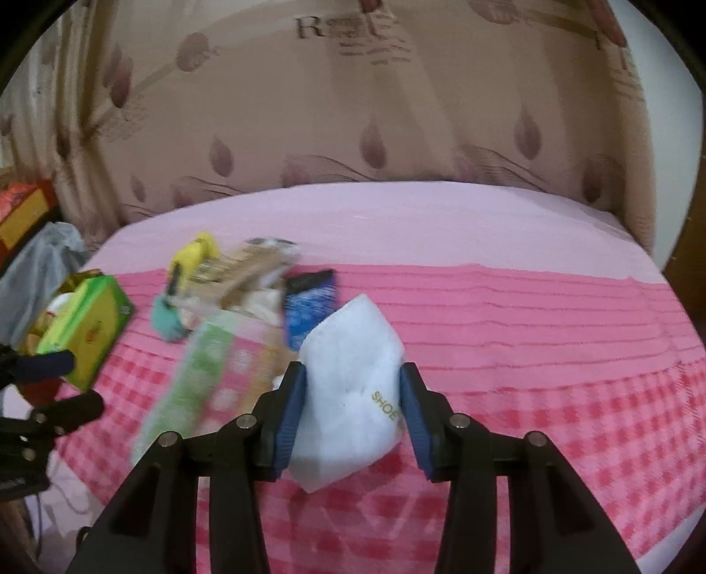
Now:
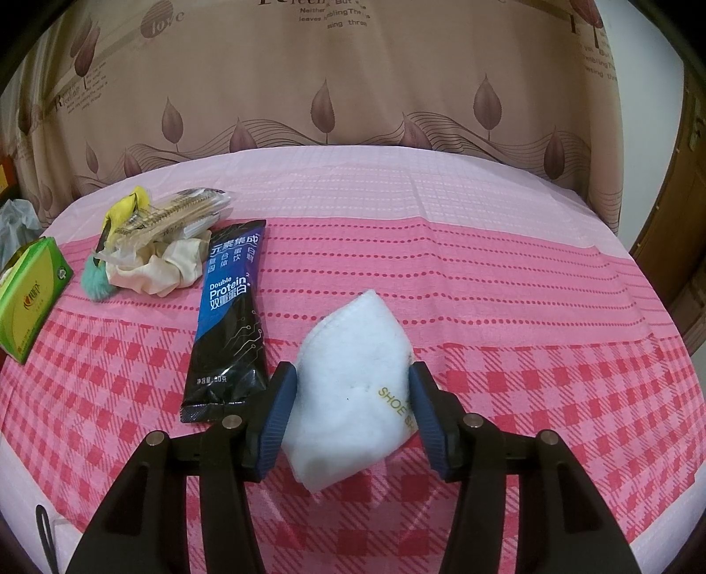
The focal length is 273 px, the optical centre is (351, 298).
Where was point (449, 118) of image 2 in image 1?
[494, 151]
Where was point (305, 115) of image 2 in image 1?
[355, 151]
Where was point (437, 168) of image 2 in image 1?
[486, 204]
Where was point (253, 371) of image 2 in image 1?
hidden
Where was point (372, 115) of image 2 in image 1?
[421, 151]
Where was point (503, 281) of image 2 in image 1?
[550, 324]
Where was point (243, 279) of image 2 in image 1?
hidden
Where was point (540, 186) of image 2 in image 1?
[581, 215]
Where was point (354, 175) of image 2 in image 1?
[411, 216]
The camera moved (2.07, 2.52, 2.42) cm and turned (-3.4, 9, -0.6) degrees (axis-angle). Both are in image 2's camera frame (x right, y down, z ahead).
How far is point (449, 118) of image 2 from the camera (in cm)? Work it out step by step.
Same point in image 1: (494, 151)
Lens distortion: too large to triangulate
Depth ≈ 32.4 cm
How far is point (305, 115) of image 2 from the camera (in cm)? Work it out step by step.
Same point in image 1: (355, 151)
Lens distortion: too large to triangulate
Depth ≈ 33.6 cm
